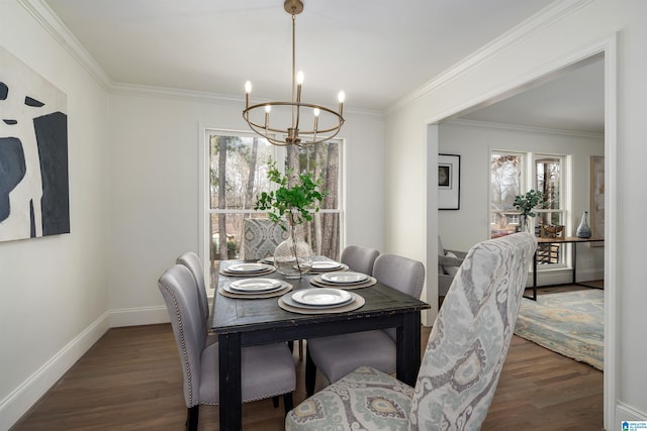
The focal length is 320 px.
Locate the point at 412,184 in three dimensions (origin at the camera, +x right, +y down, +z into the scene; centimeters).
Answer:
(99, -35, 357)

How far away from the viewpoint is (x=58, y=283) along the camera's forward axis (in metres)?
2.32

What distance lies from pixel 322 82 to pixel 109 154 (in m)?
2.27

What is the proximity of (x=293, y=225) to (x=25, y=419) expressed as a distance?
75.2 inches

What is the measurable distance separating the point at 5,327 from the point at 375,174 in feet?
11.7

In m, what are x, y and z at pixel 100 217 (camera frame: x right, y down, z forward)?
(-2.14, 0.02, 3.08)

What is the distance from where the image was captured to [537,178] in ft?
16.6

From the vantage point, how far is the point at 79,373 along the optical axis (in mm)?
2381

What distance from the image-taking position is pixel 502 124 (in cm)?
471

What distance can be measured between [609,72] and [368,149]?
8.35ft

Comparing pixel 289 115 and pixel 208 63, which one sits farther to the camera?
pixel 289 115

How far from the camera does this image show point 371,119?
4.11 m

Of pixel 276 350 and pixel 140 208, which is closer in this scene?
pixel 276 350

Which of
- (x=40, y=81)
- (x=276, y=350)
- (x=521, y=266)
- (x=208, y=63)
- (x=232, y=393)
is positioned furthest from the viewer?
(x=208, y=63)

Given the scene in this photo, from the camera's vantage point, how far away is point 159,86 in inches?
130

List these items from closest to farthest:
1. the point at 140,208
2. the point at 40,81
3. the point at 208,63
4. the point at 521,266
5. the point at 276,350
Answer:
the point at 521,266
the point at 276,350
the point at 40,81
the point at 208,63
the point at 140,208

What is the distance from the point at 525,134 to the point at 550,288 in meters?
2.38

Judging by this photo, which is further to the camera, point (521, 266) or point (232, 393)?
point (232, 393)

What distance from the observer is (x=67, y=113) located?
7.91 feet

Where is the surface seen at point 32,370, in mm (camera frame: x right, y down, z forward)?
(-1815, 972, 2010)

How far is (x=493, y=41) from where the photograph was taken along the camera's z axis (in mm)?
2418

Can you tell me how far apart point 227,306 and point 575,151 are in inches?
236

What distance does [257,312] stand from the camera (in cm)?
143
